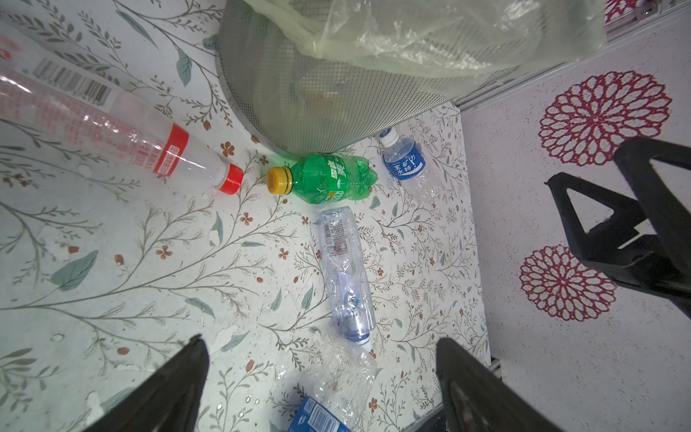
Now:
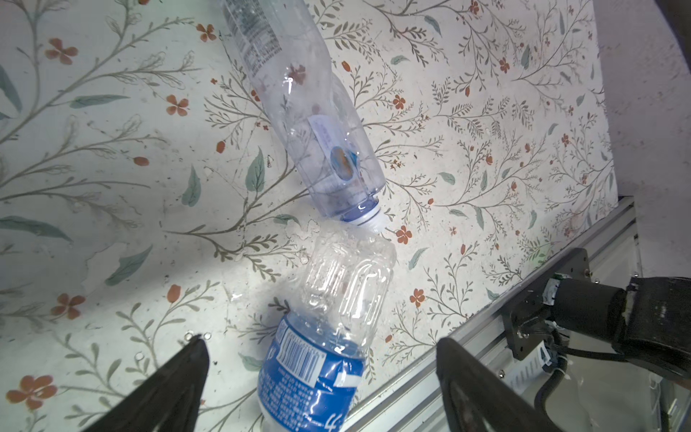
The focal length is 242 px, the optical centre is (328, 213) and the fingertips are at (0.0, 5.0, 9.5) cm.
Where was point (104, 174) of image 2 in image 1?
[242, 283]
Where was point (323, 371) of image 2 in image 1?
out of view
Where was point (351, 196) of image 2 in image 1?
[351, 324]
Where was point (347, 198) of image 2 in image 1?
[348, 325]
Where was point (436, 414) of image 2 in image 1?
out of view
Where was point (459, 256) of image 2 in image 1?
[399, 379]
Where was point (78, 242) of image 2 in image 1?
[217, 320]
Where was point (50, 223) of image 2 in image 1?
[209, 306]
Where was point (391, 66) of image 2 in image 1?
[379, 251]
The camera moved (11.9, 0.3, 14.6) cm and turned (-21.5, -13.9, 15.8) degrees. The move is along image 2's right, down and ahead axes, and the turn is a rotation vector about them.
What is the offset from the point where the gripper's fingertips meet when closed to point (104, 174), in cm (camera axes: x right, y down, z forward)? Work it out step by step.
Same point in image 1: (242, 283)
Lens distortion: small
Corrected for the turn = (242, 283) rotated by (21.5, 13.9, -15.8) degrees = (314, 201)
Shift in x = 314 - 104 = 210 px
Pixels from centre = 314 - 328 = -14 px
Depth = (focal length × move right - pixels from centre × move ahead) / shift = (242 × 11.9 - (-14) × 14.6) / 210 = (2879.8 - (-204.4)) / 210 = 3084.2 / 210 = 14.7 cm
Right of the camera = (x - centre x) × depth / focal length = (104 - 328) × 14.7 / 242 = -13.6 cm
Down from the camera = (y - centre y) × depth / focal length = (174 - 213) × 14.7 / 242 = -2.4 cm
From the fingertips = (right, down, depth) - fingertips = (-13.6, -2.4, 14.7) - (0.0, 5.0, 9.5) = (-13.6, -7.4, 5.2) cm
Is that point where the fingertips would close? no
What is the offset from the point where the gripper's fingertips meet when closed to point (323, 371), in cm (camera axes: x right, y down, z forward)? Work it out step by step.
Same point in image 1: out of view, so can't triangulate
Depth by eye ≈ 14.4 cm
Right of the camera ≈ -0.3 cm
Down from the camera ≈ 8.8 cm
From the fingertips = (right, down, depth) - fingertips = (-0.3, 8.8, 14.4) - (0.0, 5.0, 9.5) = (-0.3, 3.8, 4.9) cm
Is that point where the fingertips would close? no
